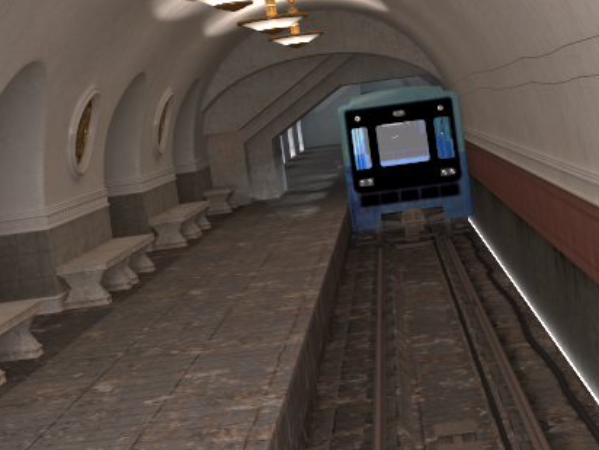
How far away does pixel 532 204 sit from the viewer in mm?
14343

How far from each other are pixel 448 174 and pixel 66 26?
405 inches

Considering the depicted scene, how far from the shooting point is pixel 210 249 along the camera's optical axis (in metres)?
20.2

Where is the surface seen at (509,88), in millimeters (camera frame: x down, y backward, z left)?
(-1500, -14061, -2309)

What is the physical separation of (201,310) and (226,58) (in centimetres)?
1431

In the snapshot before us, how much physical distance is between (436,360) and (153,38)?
21.6 ft

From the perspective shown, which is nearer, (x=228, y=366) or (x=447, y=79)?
(x=228, y=366)

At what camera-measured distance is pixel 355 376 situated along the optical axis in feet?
47.4

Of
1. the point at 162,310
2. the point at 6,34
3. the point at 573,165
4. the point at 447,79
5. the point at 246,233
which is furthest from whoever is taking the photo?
the point at 447,79

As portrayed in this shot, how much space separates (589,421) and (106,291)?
6.59 meters

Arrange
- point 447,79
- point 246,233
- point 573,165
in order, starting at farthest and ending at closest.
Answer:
point 447,79, point 246,233, point 573,165

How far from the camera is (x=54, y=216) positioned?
613 inches

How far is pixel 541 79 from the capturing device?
11.0m

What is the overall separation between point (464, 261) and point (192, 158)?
292 inches

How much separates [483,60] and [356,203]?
7573mm

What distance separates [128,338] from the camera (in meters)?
12.7

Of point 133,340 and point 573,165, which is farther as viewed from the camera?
point 133,340

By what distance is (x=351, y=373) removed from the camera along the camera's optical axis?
1462 centimetres

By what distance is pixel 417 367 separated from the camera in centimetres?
1501

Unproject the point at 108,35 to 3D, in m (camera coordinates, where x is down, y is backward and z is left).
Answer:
(-2.35, -15.90, 2.38)

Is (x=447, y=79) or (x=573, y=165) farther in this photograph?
(x=447, y=79)

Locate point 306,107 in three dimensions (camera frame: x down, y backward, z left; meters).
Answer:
(-2.74, -29.86, -0.15)

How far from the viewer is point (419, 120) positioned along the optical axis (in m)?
22.6
